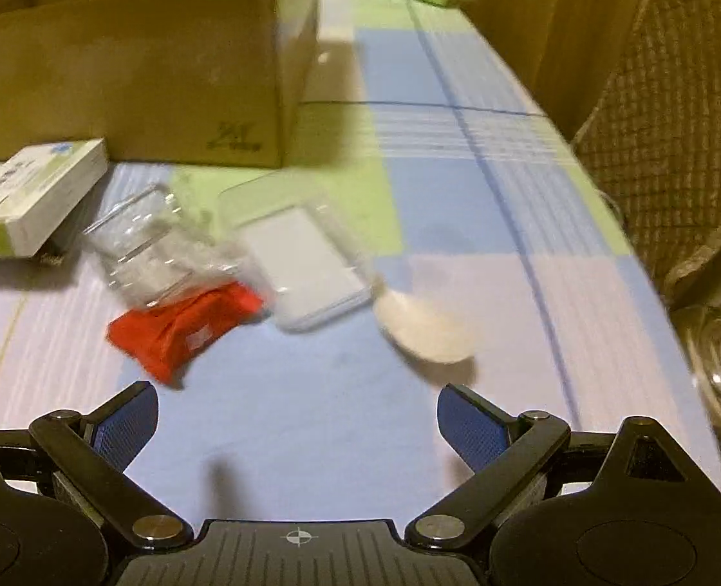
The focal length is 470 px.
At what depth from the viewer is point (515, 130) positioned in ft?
1.171

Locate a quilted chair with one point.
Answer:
(705, 98)

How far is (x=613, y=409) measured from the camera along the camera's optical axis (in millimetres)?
209

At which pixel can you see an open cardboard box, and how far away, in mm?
(107, 73), 235 mm

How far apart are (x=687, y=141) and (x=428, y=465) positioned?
2.229 feet

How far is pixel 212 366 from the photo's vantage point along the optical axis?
20.7cm

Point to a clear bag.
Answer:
[158, 246]

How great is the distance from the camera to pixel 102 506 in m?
0.055

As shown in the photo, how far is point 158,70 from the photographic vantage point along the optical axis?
23.6cm

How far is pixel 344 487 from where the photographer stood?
180 mm

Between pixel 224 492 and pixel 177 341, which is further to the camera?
pixel 177 341

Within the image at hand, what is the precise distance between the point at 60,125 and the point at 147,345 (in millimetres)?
189

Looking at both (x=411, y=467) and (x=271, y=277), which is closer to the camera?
(x=411, y=467)

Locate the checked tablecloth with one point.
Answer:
(429,150)

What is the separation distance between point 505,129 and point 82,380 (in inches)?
13.42

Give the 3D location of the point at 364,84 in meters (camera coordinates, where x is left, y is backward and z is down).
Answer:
(-0.007, -0.377, -0.175)

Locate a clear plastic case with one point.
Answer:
(306, 266)

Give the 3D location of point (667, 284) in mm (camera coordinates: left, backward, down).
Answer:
(-460, -605, -6)

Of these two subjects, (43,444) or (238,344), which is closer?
(43,444)

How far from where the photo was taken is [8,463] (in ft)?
0.213

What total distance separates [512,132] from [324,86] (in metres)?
0.158

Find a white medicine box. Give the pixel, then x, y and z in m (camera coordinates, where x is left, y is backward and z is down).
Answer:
(29,201), at (0.169, -0.201, -0.046)

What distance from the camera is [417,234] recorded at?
0.273 metres
